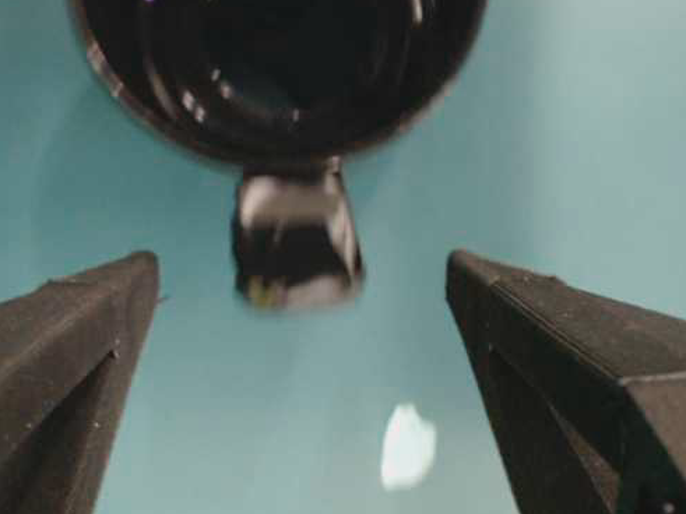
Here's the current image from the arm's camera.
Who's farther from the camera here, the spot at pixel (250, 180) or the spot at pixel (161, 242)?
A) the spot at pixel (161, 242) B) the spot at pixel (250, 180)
A
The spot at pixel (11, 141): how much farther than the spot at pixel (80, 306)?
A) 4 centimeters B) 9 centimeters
B
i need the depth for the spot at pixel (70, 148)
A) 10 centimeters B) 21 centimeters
B
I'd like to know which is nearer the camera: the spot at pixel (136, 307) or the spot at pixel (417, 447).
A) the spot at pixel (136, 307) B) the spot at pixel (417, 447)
A
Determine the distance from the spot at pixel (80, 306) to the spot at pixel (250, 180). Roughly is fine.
4 centimeters
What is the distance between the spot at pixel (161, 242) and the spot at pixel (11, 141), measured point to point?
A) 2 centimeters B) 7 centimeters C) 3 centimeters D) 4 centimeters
D
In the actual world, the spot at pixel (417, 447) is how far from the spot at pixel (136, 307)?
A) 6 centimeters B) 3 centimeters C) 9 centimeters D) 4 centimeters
C
